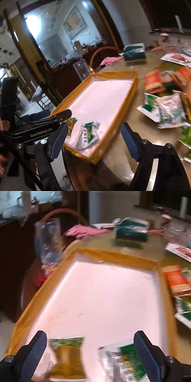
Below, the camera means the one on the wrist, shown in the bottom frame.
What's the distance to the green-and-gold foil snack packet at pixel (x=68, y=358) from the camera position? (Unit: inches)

Around 5.3 in.

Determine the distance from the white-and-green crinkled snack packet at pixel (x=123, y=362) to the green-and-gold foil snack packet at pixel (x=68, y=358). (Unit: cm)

Around 6.6 cm.

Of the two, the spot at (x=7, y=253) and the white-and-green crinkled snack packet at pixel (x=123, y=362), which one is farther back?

The spot at (x=7, y=253) is deeper.

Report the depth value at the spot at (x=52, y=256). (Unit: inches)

14.8 in, roughly.

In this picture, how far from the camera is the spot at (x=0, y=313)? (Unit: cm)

104.3 cm or so.

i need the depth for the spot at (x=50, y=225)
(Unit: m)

Its depth is about 0.356 m.

